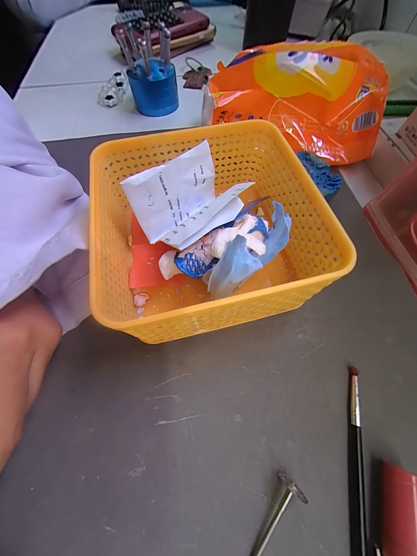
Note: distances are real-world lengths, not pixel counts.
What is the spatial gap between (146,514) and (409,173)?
287 mm

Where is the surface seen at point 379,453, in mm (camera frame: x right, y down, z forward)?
(99, 101, 116)

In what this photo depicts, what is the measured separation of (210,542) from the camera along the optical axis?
0.102 meters

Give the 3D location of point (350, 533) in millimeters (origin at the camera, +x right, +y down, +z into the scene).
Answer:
(73, 130, 103)

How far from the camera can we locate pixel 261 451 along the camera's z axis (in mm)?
117

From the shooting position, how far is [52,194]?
6.24 inches

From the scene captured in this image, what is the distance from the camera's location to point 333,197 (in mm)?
196

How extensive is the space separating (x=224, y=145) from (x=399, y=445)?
22.7 centimetres

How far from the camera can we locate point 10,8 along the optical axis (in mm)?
414

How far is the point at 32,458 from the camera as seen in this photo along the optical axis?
11.7cm

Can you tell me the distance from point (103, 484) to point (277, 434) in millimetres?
102

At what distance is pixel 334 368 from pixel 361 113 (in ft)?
0.736

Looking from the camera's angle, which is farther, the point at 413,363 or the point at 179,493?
the point at 413,363

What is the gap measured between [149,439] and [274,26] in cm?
59.0

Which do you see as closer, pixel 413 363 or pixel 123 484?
pixel 123 484

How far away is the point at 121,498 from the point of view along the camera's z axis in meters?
0.109

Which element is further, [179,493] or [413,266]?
[413,266]

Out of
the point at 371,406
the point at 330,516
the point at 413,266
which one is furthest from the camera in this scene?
the point at 413,266

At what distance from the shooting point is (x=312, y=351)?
141 mm

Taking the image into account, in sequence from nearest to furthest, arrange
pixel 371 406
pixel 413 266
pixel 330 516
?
pixel 330 516
pixel 371 406
pixel 413 266

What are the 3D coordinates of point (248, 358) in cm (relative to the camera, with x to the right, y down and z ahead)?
(2.7, 5.5, 13.9)

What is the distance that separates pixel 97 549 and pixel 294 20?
621mm

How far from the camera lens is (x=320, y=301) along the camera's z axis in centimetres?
15.5
